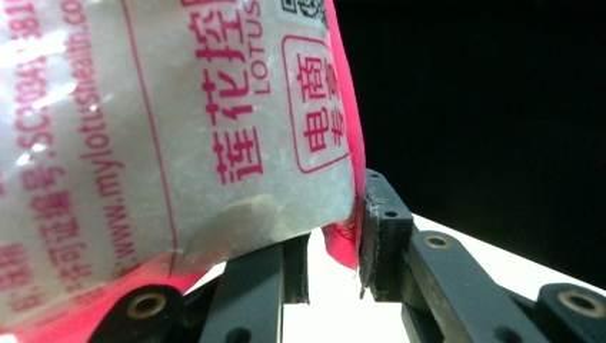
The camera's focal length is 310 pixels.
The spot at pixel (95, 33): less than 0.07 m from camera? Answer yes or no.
yes
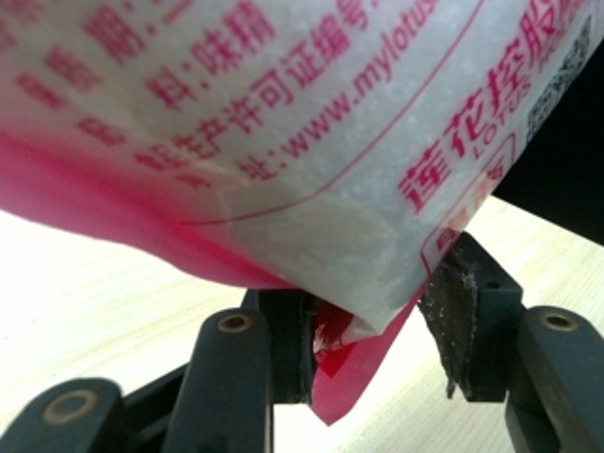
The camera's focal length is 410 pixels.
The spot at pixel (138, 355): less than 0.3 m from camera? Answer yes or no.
yes
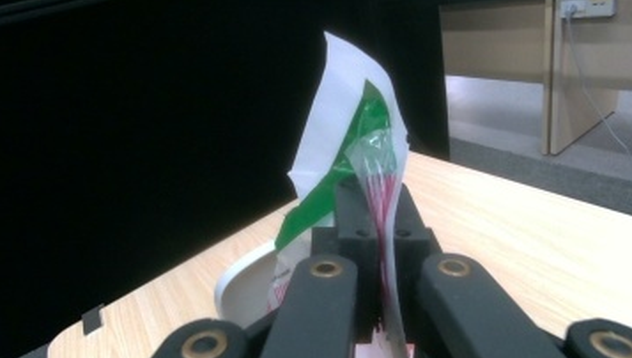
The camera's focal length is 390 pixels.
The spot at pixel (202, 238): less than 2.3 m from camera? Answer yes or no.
yes
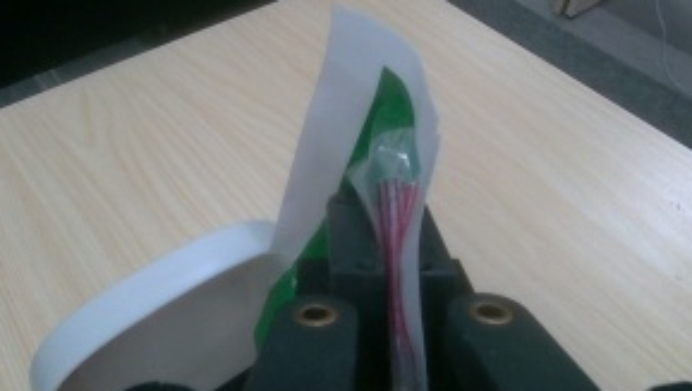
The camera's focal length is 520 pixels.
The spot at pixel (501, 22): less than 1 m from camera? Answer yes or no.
no
